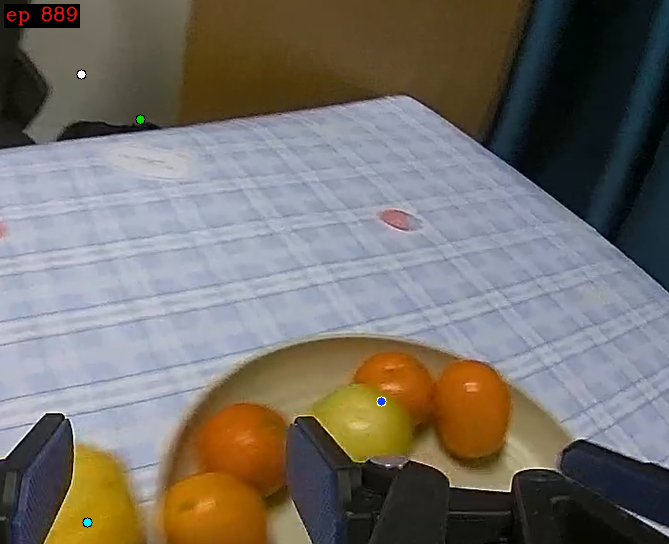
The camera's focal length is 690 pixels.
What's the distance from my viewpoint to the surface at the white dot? 1.242 meters.
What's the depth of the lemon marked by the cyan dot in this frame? 0.194 meters.
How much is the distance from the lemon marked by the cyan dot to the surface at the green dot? 1.231 meters.
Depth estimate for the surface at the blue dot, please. 0.266 meters.
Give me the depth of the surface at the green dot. 1.323 meters.
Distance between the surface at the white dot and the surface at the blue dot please 1.178 meters.
